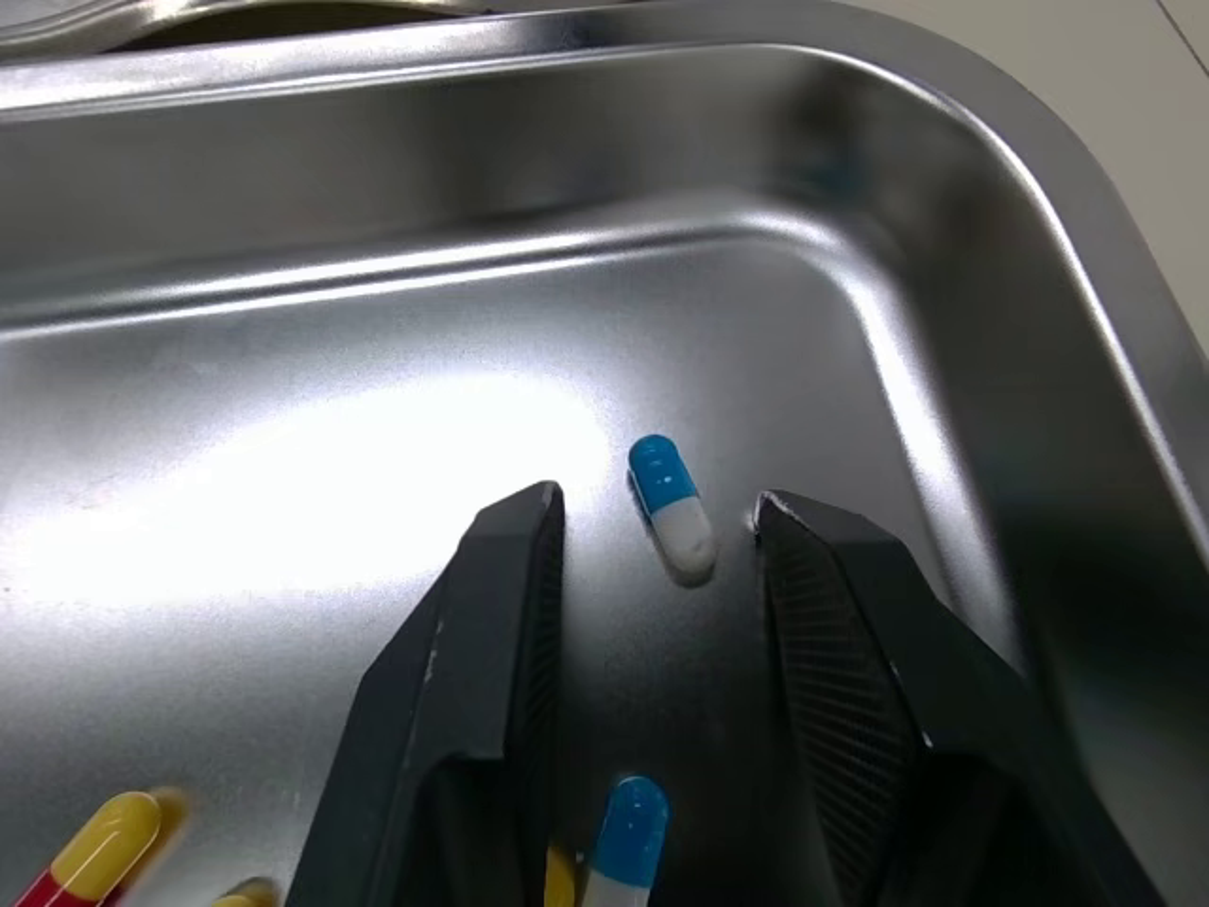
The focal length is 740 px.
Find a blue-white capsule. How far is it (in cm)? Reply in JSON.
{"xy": [662, 477], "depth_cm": 10.1}
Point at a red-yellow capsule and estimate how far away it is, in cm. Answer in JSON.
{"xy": [110, 841], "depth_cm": 8.4}
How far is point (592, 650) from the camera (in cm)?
9.7
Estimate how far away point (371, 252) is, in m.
0.115
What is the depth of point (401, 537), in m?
0.102
